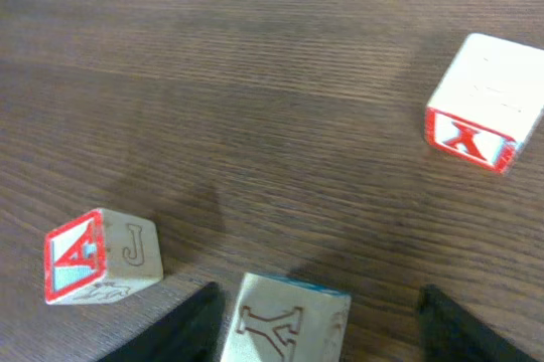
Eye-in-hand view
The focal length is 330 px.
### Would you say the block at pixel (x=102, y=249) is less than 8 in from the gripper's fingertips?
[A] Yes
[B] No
A

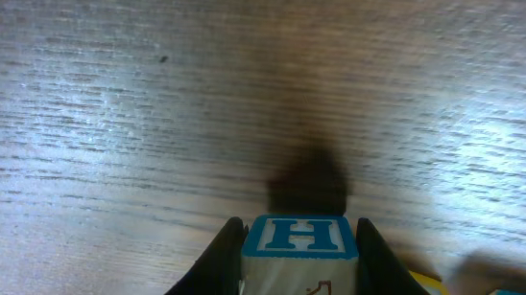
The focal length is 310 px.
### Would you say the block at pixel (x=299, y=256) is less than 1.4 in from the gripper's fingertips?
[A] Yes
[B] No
A

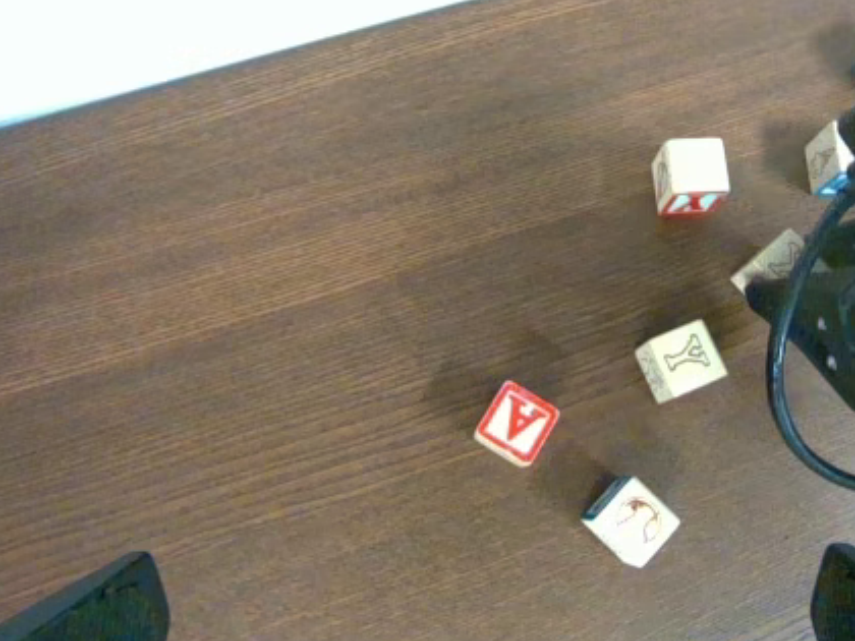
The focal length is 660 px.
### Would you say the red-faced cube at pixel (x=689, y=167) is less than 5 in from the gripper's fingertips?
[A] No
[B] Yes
A

